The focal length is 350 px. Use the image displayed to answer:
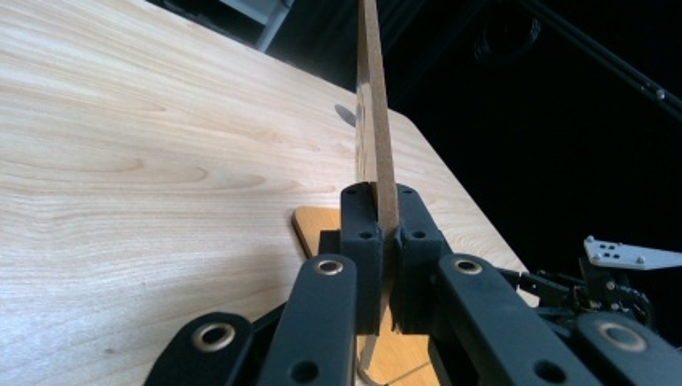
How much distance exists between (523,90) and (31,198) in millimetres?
1309

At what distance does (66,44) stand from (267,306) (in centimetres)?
23.2

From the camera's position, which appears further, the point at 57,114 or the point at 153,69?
the point at 153,69

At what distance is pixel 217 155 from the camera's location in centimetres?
26.8

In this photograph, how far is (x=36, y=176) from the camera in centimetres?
17.1

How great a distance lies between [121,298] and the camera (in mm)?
160

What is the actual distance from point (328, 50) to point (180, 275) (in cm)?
182.4

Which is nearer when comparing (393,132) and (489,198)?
(393,132)

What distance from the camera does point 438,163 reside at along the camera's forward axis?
629mm

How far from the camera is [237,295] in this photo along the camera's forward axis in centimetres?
19.9

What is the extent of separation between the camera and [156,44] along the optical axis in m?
0.318

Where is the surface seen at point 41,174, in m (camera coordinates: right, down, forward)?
(-0.150, -0.009, 0.173)

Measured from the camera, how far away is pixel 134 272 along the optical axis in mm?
171

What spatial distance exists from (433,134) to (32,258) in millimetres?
1365

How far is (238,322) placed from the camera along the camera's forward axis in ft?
0.195

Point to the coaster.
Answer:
(370, 121)

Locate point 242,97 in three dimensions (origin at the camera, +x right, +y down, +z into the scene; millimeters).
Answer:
(-98, -96, 351)
